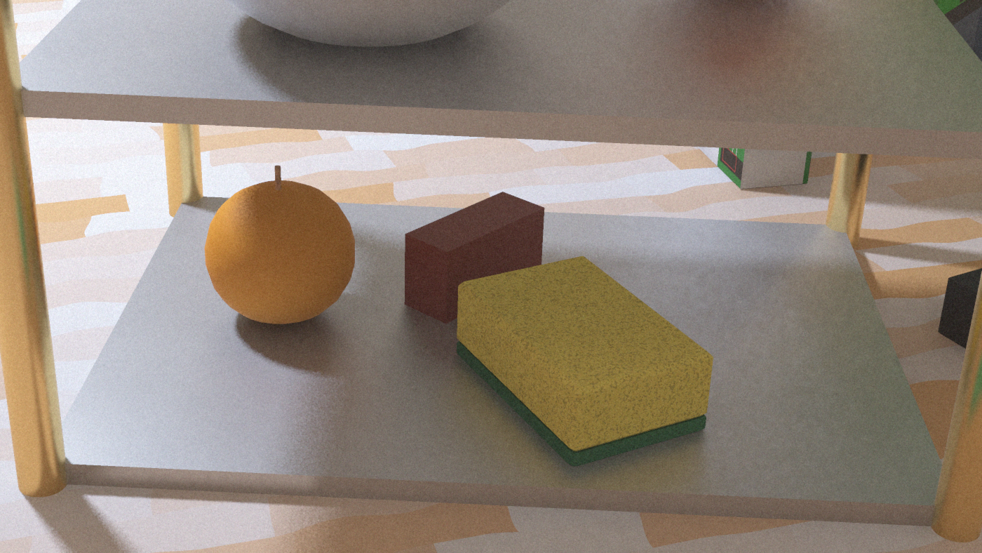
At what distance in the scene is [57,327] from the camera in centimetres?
64.3

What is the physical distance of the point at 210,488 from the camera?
539 millimetres

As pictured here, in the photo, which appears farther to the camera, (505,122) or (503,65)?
(503,65)

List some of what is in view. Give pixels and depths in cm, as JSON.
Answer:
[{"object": "sponge", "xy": [583, 359], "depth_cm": 54.8}]

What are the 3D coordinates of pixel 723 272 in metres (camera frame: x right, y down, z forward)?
(0.108, -0.002, 0.691)

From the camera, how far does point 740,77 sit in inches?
19.87

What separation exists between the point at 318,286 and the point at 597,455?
0.14 meters

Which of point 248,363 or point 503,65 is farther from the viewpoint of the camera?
point 248,363

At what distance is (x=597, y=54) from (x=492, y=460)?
6.01 inches

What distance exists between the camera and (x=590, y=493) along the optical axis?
0.53m

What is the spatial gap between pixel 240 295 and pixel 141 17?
124 mm

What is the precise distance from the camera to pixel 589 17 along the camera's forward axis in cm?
56.0

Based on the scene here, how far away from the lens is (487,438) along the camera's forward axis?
22.03 inches

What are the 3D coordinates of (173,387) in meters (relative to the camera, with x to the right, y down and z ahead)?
(-0.125, 0.044, 0.585)

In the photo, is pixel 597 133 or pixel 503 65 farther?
pixel 503 65

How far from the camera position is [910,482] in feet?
1.78

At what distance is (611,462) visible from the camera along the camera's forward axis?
1.799 ft

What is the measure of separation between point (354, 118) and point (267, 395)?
0.503ft
